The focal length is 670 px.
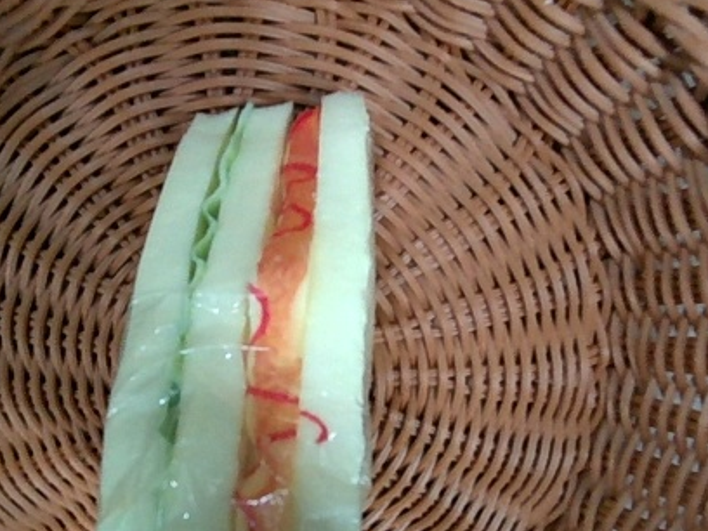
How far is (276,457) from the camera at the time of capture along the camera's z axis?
0.381ft

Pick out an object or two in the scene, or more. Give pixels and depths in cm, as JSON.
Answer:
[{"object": "sandwich", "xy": [250, 372], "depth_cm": 12.2}]

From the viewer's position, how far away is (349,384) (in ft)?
0.403

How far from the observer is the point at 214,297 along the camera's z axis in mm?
128

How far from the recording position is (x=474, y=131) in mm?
193

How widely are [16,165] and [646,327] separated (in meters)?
0.185

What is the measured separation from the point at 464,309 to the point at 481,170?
1.62 inches

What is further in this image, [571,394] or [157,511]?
[571,394]

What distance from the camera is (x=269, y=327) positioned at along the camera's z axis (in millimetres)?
126

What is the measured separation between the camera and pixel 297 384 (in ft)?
0.399

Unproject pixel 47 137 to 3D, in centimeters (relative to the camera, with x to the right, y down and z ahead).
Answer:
(-8.6, -3.6, 18.6)

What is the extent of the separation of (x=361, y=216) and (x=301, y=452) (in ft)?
0.169

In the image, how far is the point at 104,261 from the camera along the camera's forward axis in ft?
0.643

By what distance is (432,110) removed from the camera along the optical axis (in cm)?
19.1

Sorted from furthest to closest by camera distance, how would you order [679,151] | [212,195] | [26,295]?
[26,295]
[679,151]
[212,195]

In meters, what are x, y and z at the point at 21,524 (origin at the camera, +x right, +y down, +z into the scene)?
(-0.105, 0.082, 0.204)

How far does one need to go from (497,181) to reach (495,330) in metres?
0.044

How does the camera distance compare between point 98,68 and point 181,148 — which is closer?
point 181,148
